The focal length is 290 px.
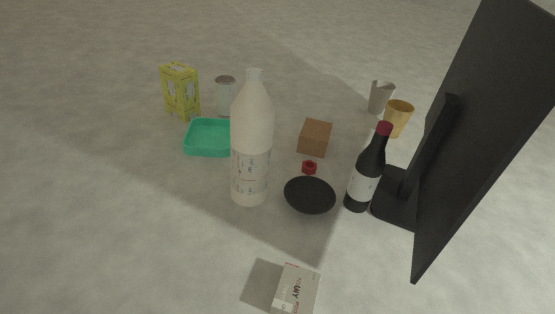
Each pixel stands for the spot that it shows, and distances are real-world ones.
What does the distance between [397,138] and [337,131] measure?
0.203 m

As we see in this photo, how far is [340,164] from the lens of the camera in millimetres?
827

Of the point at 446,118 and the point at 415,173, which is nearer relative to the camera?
the point at 446,118

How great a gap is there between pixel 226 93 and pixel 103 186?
43.3cm

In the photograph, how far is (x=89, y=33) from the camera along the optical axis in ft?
4.795

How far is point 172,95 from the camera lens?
2.912 ft

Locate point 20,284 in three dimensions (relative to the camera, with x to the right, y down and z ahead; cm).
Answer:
(-43.5, 21.7, 48.9)

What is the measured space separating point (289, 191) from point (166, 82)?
50.6 centimetres

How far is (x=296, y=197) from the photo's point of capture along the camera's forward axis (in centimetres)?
70.3

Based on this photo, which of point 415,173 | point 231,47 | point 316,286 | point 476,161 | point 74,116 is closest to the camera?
point 476,161

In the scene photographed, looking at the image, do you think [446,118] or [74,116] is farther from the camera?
[74,116]

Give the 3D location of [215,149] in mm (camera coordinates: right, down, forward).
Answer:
(-167, -20, 782)

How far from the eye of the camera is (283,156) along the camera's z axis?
83.3 cm

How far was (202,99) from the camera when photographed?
3.425ft

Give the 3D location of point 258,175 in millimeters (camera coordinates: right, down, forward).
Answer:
(-40, 40, 617)

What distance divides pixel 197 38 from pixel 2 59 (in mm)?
815

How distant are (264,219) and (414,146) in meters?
0.583

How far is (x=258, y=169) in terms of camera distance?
0.604 meters

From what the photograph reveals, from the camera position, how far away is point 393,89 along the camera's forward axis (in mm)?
1042

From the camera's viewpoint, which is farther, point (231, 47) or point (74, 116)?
point (231, 47)

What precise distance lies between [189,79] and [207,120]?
13.0cm

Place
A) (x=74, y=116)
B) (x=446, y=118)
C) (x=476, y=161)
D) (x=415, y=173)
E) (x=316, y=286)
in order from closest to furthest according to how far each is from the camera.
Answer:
(x=476, y=161) < (x=316, y=286) < (x=446, y=118) < (x=415, y=173) < (x=74, y=116)

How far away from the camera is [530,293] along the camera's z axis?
0.568 metres
